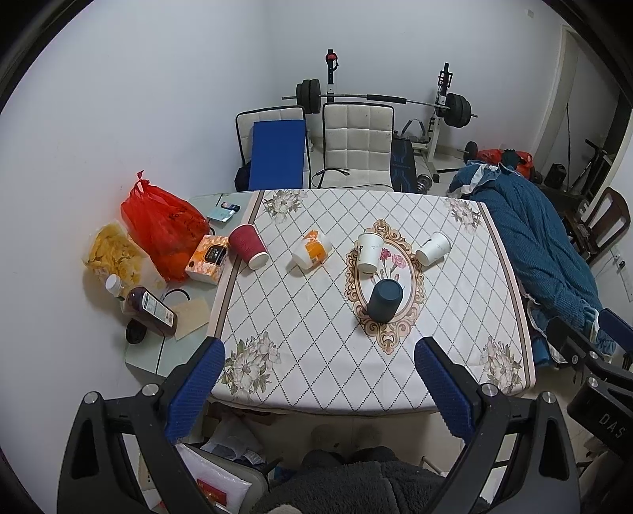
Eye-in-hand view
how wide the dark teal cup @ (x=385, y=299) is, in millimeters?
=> Approximately 64mm.
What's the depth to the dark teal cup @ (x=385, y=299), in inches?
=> Depth: 18.8in.
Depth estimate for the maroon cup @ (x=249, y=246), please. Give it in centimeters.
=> Approximately 61.9cm.
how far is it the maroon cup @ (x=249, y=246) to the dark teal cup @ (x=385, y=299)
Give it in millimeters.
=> Close to 365mm.
